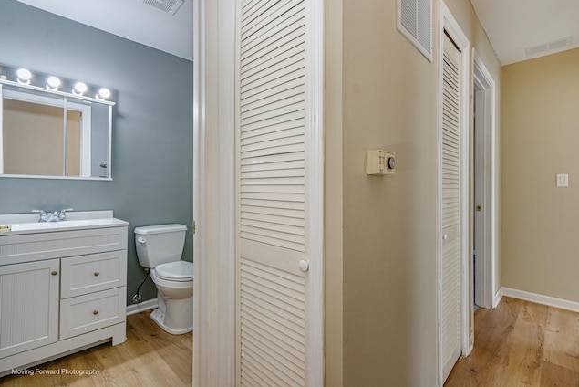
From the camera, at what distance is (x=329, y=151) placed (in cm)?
86

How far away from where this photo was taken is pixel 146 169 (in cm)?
262

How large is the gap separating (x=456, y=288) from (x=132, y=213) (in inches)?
104

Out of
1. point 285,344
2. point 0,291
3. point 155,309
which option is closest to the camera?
point 285,344

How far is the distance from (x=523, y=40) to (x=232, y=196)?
3003mm

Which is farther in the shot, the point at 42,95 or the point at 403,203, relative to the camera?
the point at 42,95

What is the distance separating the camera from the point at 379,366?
39.5 inches

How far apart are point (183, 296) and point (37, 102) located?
183 cm

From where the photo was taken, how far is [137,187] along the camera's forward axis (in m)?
2.56

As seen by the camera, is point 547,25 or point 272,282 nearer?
point 272,282

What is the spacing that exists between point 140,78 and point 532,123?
3.87 metres

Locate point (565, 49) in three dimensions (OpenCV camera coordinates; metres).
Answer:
(2.60, -1.35, 2.61)

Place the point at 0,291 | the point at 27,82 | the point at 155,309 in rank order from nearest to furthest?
the point at 0,291 < the point at 27,82 < the point at 155,309

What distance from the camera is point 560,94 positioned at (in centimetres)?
265

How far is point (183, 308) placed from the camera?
2180 mm

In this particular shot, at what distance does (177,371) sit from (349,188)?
1.67 meters

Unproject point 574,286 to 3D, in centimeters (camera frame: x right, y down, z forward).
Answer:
(268, 87, 261)

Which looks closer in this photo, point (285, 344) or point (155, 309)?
point (285, 344)

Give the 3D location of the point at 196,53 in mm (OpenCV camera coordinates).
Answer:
(-424, -637, 1262)

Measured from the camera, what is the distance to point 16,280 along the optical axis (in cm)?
166

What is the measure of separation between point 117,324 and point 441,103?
8.51 feet

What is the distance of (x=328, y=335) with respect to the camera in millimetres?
870

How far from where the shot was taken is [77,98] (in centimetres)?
224
